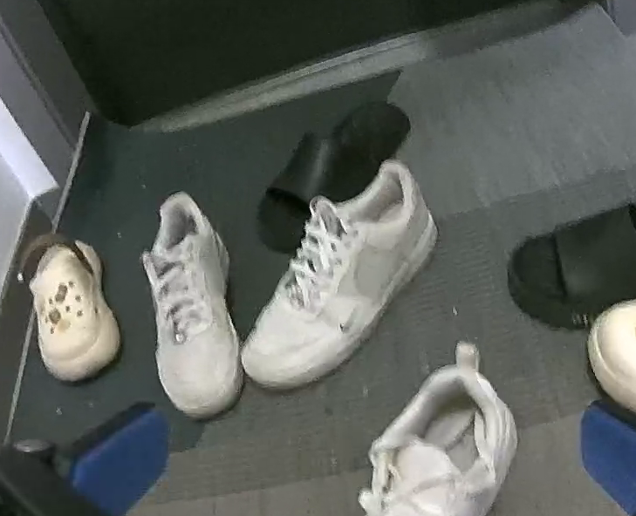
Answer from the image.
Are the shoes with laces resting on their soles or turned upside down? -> They are resting on their soles.
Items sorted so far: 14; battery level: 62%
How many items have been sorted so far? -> 14 items
Straight-line distance, the small cream clog at <69, 315> to the black slide at <618, 268>? A rough figure will do. Say it as you would aloud. -> six hundred forty-three millimetres
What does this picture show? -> It shows white sneakers, black slides and cream clogs spread out on a grey floor, with blue-tipped gripper fingers at the bottom edge.
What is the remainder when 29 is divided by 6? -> The remainder is 5.
